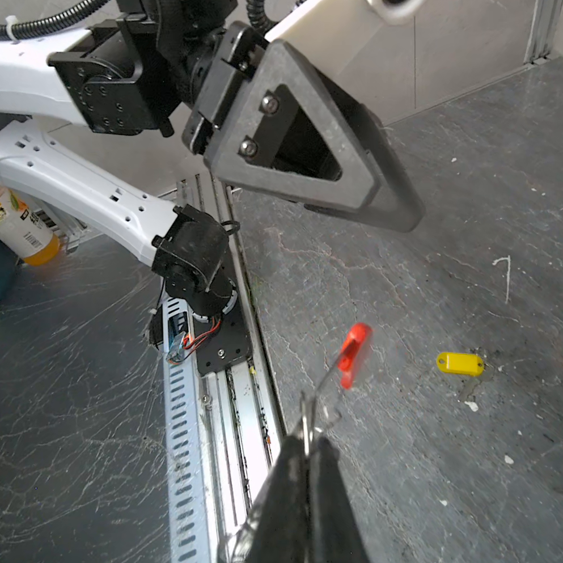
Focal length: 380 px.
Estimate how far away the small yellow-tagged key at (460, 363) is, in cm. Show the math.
Real size: about 4.8 cm
Edges: (437, 361), (483, 366)
Apparent size = sqrt((483 - 437)^2 + (366 - 361)^2) = 46 px
Distance from the camera = focal length * real size / apparent size = 380 * 4.8 / 46 = 39.7 cm
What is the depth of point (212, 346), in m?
0.50
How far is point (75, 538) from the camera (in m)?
0.40
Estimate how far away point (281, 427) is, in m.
0.43
